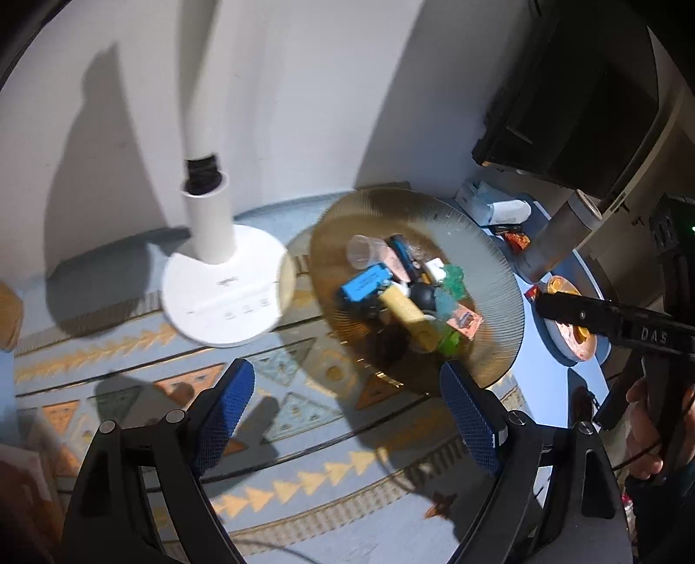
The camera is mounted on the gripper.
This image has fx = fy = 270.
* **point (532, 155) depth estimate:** 28 centimeters
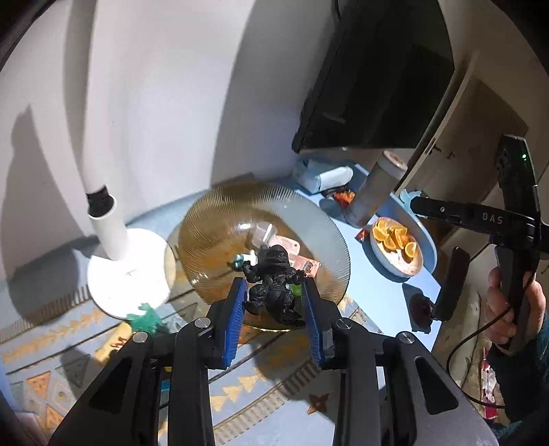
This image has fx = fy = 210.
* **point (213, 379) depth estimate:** 22 centimeters
